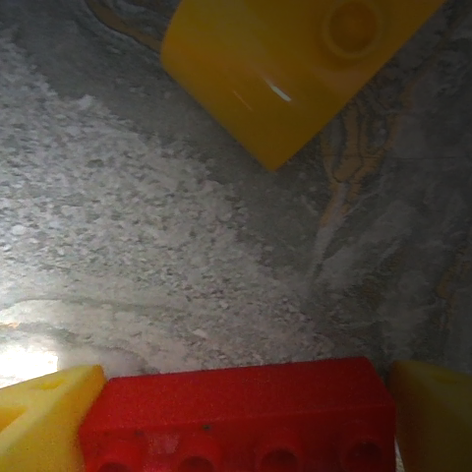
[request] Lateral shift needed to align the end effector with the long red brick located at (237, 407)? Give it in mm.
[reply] 2 millimetres left
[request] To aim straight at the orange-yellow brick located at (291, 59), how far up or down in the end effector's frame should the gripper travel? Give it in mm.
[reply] 71 millimetres up
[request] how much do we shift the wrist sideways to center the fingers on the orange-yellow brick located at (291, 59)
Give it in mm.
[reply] 7 millimetres right
